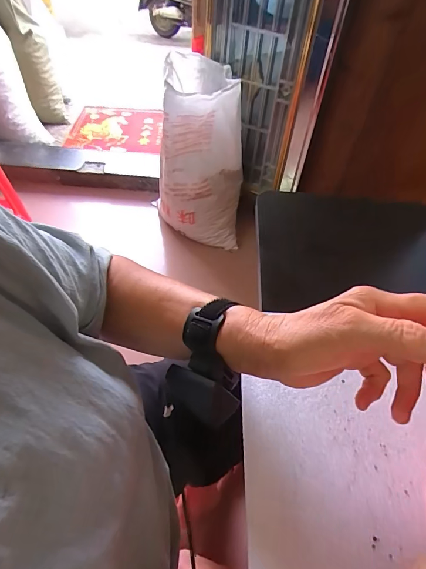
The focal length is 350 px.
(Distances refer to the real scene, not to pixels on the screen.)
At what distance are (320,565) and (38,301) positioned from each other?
27.7cm

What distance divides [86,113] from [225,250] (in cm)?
129.3

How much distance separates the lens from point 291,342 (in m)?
0.239

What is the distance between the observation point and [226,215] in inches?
55.46

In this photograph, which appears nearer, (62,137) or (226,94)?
(226,94)

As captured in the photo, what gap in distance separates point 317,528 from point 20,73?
2.115m

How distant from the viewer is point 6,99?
1587 mm

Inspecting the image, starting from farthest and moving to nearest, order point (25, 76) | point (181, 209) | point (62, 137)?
point (62, 137) > point (25, 76) > point (181, 209)

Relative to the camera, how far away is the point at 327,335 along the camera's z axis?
22.7cm

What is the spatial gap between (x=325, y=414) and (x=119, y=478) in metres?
0.188

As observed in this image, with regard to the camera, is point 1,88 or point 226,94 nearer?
point 226,94

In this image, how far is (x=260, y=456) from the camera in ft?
1.007

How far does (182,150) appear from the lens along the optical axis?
1.175 metres

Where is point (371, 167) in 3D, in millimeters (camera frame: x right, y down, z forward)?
(691, -507, 1541)

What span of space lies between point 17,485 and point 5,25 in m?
2.043

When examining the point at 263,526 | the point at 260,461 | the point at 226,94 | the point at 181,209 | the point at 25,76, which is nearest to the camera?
the point at 263,526

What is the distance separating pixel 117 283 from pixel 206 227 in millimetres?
1124

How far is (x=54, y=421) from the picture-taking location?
22.4 centimetres

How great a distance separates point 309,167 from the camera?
5.337ft

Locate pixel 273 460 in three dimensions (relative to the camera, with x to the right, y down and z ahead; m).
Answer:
(0.052, 0.151, 0.304)

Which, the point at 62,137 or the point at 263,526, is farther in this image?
the point at 62,137

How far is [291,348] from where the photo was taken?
23.8 centimetres

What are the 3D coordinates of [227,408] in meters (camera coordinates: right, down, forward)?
(0.012, 0.101, 0.289)
